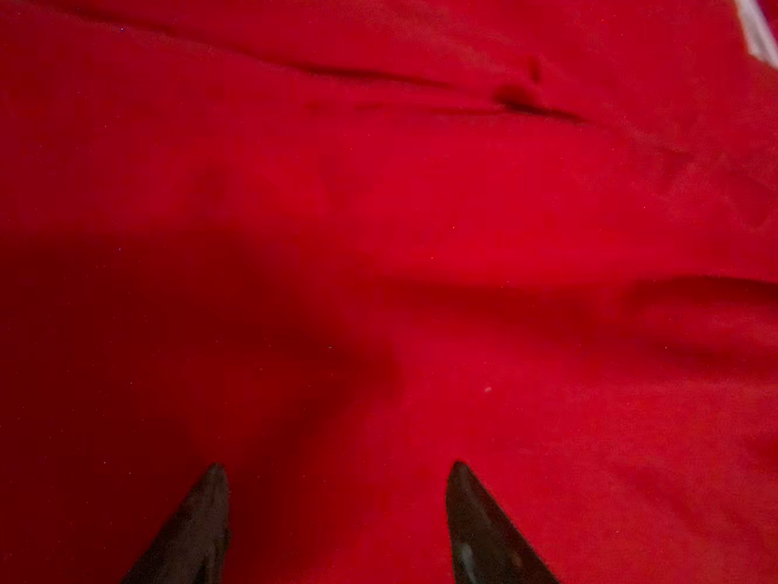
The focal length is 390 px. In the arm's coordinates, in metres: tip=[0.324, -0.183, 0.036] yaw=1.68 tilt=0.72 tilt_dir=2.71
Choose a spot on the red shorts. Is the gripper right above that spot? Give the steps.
Red shorts: pixel (151, 325)
Spot straight below the gripper: (301, 454)
Gap right in the picture ≈ -0.041 m
Gap up in the picture ≈ 0.035 m
Picture right, in the arm's axes = (cos(yaw), sin(yaw)) = (cos(1.68), sin(1.68)) = (-0.109, 0.994)
Picture up, in the arm's axes = (-sin(yaw), cos(yaw)) = (-0.994, -0.109)
Move = gap right × picture right + gap up × picture up = -0.041 × (-0.109, 0.994) + 0.035 × (-0.994, -0.109) = (-0.030, -0.045) m
Target = tip + move = (0.324, -0.183) + (-0.030, -0.045) = (0.294, -0.228) m
Length of the move = √((-0.030)² + (-0.045)²) = 0.054 m
Lined up (within 0.02 m)? 0.054 ≥ 0.02, so no
